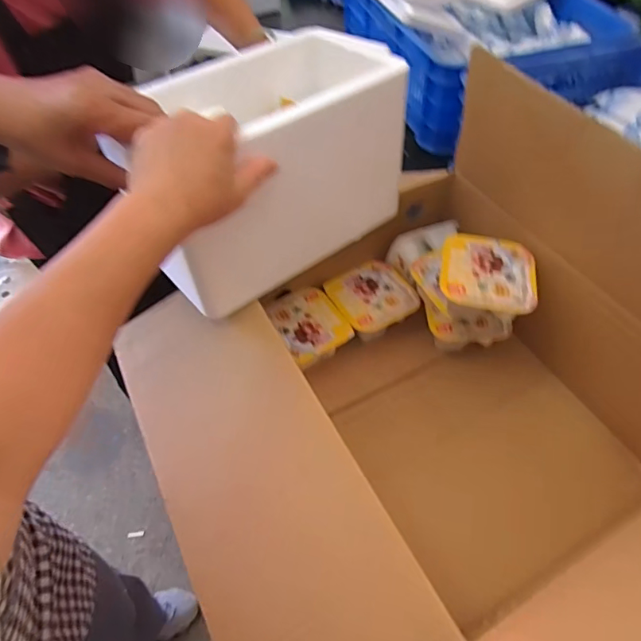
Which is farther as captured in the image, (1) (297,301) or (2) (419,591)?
(1) (297,301)

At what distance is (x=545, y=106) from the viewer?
488 mm

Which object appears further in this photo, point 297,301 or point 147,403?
point 297,301

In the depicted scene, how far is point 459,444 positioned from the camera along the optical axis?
2.052ft

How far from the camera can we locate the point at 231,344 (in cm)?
52.7

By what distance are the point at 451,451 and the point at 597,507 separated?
0.172 m

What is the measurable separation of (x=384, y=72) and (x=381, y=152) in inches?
3.29

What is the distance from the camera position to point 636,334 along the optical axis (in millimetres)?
523

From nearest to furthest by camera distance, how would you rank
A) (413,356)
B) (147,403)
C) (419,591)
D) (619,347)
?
(419,591) → (147,403) → (619,347) → (413,356)

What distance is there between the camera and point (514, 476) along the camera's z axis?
0.610 m

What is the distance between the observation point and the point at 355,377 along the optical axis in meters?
0.647

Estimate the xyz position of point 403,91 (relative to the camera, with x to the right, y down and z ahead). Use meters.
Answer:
(0.086, -0.238, 0.506)

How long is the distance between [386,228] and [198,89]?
0.308 m

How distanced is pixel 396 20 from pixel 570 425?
802mm

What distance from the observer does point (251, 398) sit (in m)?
0.484

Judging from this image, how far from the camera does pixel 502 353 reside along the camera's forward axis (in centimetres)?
66.4

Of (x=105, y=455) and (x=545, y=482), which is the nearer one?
(x=545, y=482)

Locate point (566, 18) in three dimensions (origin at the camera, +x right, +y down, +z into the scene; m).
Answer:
(0.487, -0.597, 0.964)

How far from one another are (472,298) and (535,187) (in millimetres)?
146

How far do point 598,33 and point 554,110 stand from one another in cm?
62.5

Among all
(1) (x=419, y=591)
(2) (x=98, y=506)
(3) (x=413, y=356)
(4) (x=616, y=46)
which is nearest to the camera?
(1) (x=419, y=591)

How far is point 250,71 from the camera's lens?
54.1 cm

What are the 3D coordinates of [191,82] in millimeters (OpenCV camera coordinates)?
(-135, -249, 509)
